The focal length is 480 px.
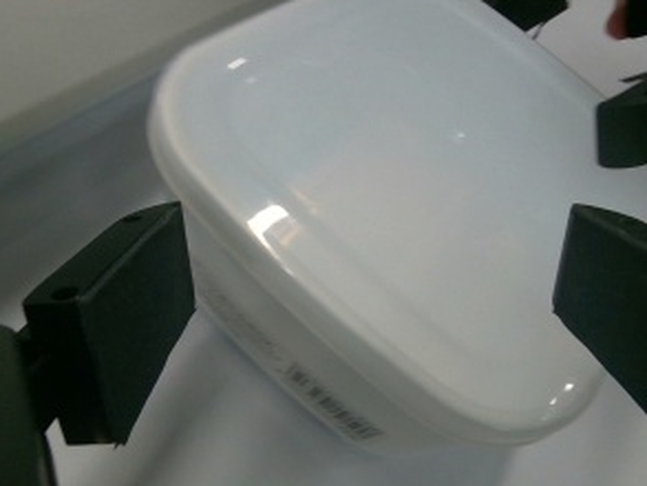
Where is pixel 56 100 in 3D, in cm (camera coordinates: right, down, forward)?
(-8.3, -4.4, 15.0)

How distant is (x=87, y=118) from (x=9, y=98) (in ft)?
0.083

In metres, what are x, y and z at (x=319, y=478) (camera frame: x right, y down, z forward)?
(-0.001, 0.064, 0.130)

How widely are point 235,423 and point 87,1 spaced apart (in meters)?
0.154

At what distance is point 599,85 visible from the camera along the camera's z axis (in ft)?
0.925

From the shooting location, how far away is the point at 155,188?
0.161 m

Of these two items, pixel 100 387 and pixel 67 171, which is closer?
pixel 100 387

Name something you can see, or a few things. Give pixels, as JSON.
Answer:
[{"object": "container", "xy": [394, 199]}]

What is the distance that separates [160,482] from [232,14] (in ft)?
0.562

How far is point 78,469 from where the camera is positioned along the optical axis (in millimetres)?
116

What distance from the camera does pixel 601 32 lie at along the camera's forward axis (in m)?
0.319

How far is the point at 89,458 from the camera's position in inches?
4.64

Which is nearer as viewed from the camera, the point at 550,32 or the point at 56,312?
the point at 56,312

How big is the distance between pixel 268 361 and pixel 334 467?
0.035 meters

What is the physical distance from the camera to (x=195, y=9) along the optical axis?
185 mm

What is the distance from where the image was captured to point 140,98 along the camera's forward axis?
0.580ft

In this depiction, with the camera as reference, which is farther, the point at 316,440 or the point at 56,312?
the point at 316,440

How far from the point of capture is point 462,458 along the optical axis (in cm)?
14.5
